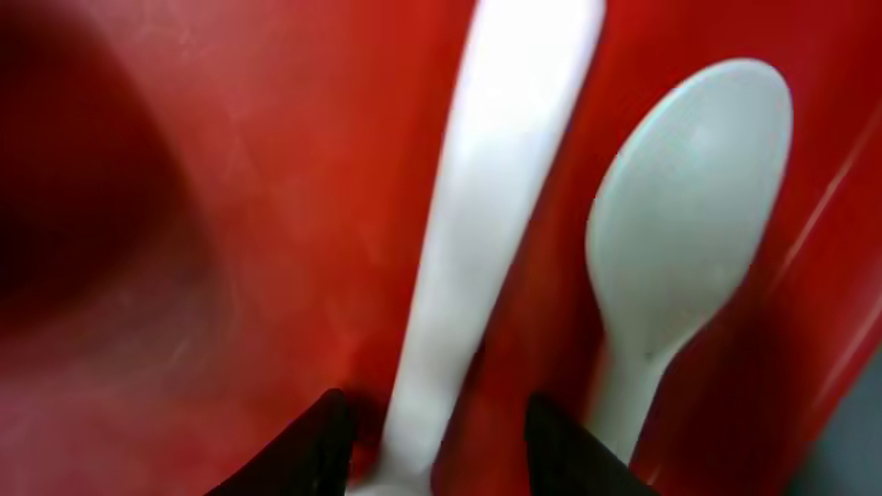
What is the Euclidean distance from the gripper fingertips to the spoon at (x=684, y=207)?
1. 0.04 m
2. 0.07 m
2
